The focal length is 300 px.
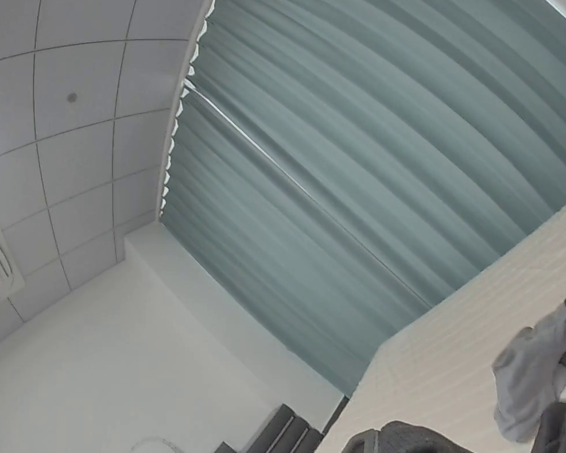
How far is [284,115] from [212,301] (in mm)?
1999

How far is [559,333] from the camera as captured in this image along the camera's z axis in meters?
0.35

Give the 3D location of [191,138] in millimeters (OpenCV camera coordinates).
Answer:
(-812, -766, 2658)

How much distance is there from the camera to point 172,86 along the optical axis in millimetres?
2446

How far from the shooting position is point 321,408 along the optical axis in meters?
2.66

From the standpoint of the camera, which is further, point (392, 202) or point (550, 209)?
point (392, 202)

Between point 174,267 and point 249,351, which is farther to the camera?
point 174,267

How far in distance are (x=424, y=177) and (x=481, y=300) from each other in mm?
809

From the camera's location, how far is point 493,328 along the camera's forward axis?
718 mm

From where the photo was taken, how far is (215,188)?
8.841ft

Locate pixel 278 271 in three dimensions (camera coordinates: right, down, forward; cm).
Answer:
(-4.3, 38.4, 258.0)

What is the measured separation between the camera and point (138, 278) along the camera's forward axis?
132.02 inches

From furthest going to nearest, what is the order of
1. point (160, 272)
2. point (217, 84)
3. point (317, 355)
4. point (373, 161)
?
1. point (160, 272)
2. point (317, 355)
3. point (217, 84)
4. point (373, 161)

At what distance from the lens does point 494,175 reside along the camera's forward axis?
1268mm

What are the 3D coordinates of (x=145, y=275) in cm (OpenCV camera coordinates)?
(-152.7, 49.0, 326.3)

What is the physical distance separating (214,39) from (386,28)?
51.26 inches

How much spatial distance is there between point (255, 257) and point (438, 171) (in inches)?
68.33

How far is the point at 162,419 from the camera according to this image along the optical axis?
2473 millimetres

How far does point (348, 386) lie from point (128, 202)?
2.86 metres

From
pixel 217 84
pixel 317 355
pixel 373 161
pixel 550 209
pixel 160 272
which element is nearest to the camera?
pixel 550 209

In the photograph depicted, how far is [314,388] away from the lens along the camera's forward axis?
2782mm

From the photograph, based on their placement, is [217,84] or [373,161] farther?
[217,84]

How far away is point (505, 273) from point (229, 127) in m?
2.10
